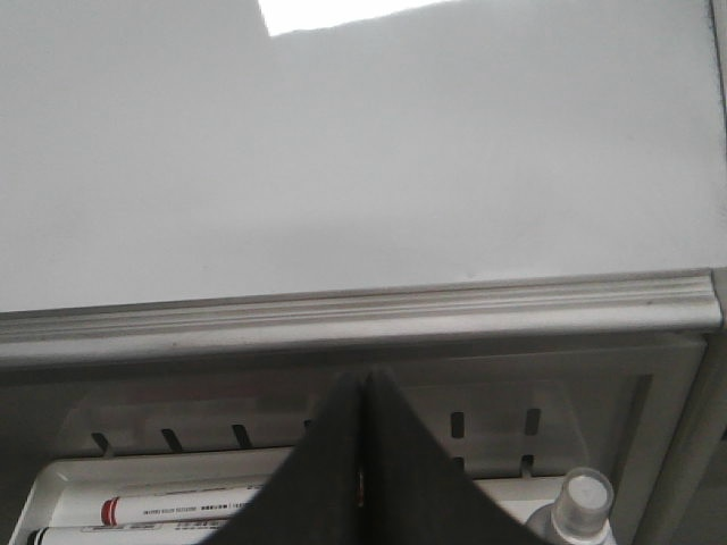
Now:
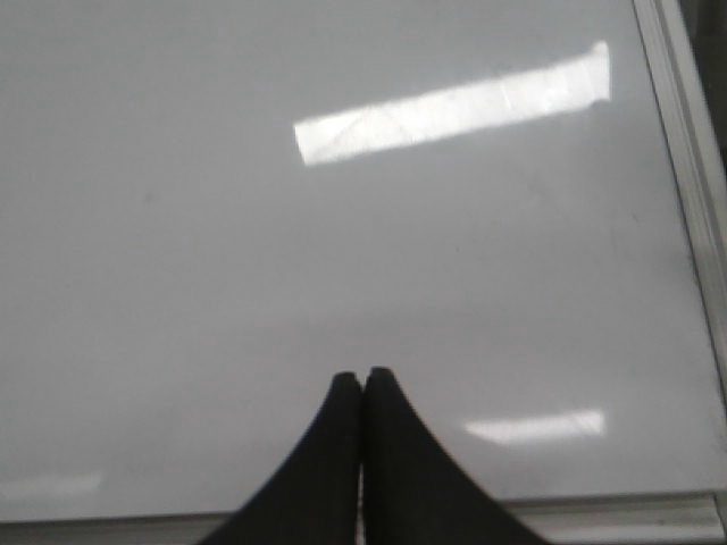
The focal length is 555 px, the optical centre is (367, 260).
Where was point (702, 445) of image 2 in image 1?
[701, 218]
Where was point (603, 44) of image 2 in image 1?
out of view
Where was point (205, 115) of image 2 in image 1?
out of view
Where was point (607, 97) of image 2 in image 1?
out of view
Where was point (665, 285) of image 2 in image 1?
[674, 31]
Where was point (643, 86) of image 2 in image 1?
out of view
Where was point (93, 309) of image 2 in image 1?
out of view
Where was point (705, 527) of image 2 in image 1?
[699, 306]
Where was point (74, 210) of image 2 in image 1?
out of view
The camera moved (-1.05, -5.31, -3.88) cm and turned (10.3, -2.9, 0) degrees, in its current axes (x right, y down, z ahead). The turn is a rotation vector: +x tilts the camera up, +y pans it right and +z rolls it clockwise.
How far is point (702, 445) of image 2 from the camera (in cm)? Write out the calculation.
Same point in image 1: (701, 218)
Lens distortion: small
Corrected for the turn = (701, 218) rotated by (-10.3, 2.9, 0) degrees = (741, 318)
Parallax in y = 318 − 445 = -127 px
Pixels from centre = 318 − 260 = 58 px
Depth = (focal length × move down − pixels from centre × move ahead) / parallax = (555 × (-5.31) − 58 × (-3.88)) / (-127) = (-2947.05 − (-225.04)) / (-127) = -2722.01 / (-127) = 21.4 cm
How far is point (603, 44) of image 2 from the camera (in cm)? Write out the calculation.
Same point in image 1: out of view, so can't triangulate
Estimated depth ≈ 26.1 cm
